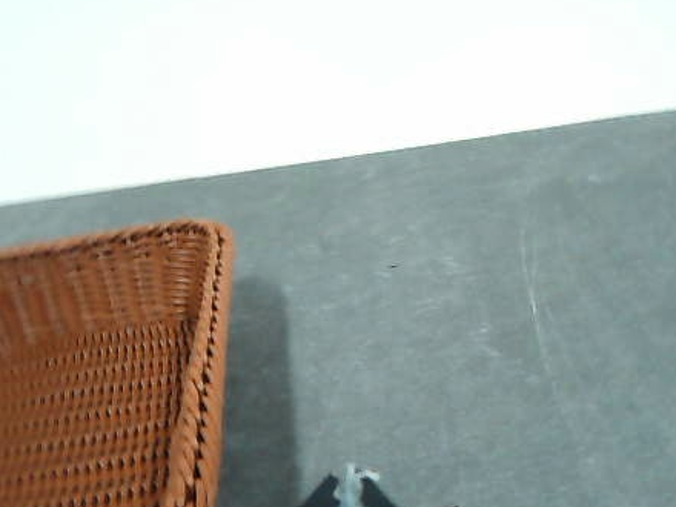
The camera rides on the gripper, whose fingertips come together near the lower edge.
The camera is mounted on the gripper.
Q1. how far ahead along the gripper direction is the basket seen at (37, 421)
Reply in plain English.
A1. 8.4 inches forward.

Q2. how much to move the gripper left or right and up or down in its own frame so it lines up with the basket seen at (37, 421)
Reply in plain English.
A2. Move the gripper 6.6 inches to the left and 3.6 inches down.

